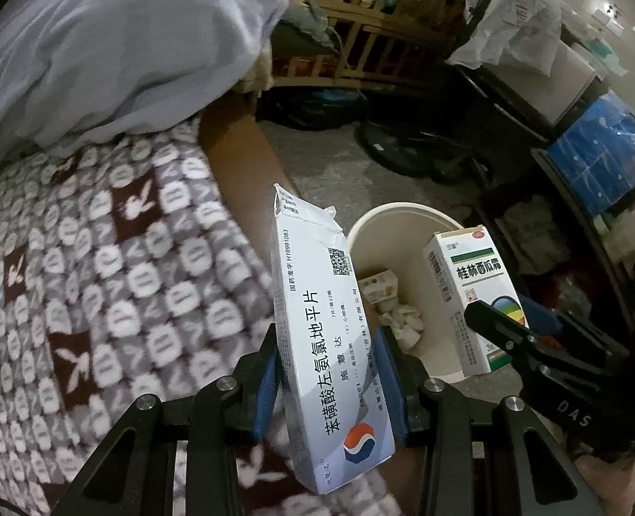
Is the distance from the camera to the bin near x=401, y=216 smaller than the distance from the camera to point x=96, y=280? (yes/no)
No.
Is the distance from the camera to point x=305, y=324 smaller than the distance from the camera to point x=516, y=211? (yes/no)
Yes.
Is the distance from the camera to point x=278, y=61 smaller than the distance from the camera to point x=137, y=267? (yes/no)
No.
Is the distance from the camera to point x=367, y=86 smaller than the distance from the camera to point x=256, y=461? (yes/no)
No.
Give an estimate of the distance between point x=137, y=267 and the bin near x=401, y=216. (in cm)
35.7
